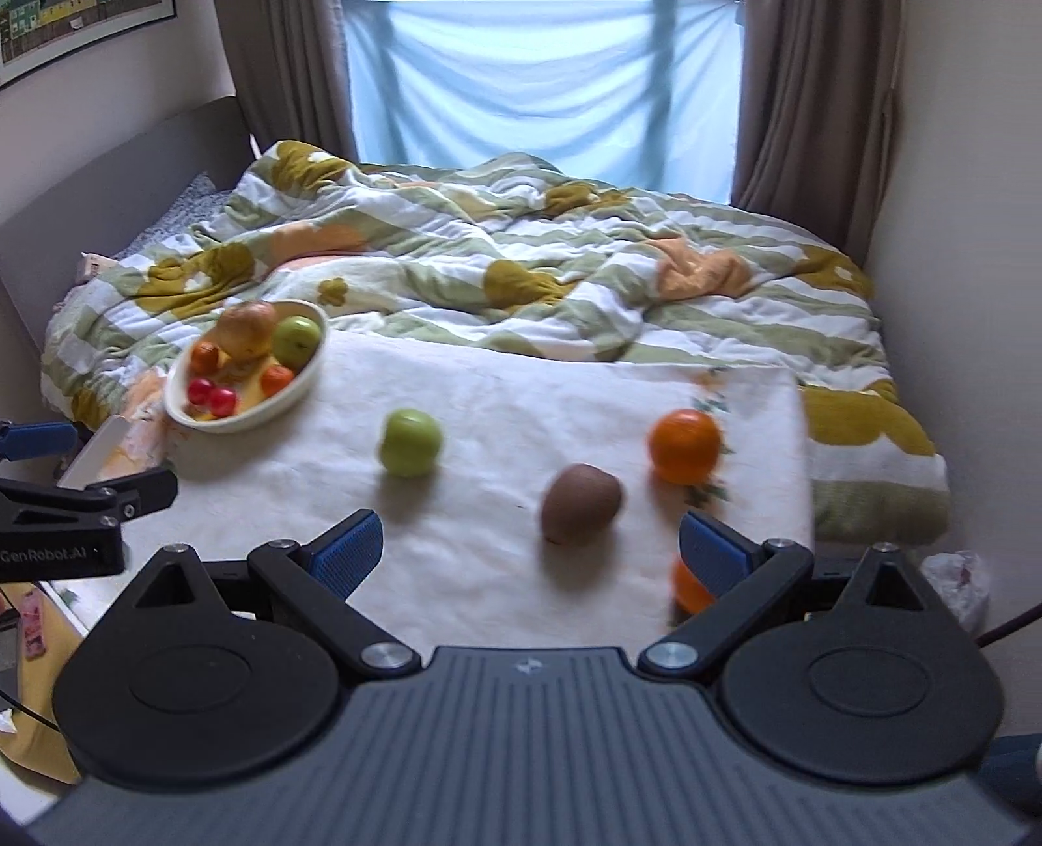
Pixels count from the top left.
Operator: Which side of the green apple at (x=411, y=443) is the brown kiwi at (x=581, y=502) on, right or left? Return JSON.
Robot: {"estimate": "right"}
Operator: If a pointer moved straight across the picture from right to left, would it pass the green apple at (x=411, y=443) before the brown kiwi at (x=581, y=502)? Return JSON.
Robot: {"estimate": "no"}
